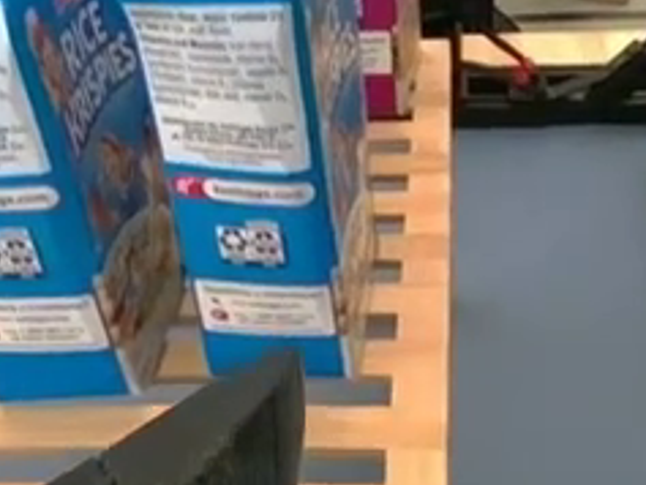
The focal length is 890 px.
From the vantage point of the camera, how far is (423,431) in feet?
0.774

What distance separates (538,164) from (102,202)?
17.94 inches

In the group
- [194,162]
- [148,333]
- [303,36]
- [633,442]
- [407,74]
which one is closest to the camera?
[303,36]

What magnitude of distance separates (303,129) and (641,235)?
413 mm

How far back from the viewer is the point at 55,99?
208mm

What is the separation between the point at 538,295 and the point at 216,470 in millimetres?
467

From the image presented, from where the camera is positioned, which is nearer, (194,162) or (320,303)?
(194,162)

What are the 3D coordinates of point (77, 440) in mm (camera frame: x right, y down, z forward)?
(-64, 52, 244)

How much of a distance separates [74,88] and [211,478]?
165 millimetres

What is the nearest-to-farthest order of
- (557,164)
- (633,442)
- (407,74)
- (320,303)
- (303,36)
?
(303,36) → (320,303) → (407,74) → (633,442) → (557,164)

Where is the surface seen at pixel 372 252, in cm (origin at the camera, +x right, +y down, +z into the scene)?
(1.6, 0.3, 28.6)

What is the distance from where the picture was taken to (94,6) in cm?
23.6

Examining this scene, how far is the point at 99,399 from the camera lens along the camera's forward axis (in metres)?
0.252

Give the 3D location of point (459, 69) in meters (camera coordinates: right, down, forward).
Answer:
(0.108, -0.136, 0.684)

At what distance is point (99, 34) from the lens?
239mm

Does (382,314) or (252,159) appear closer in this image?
(252,159)

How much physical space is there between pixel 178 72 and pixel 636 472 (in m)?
0.319

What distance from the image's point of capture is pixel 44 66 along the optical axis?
0.665 feet

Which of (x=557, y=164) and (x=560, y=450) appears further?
(x=557, y=164)

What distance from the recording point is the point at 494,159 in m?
0.641

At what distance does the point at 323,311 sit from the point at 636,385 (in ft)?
0.931

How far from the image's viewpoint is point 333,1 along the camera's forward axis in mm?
222

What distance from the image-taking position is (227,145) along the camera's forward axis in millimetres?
204
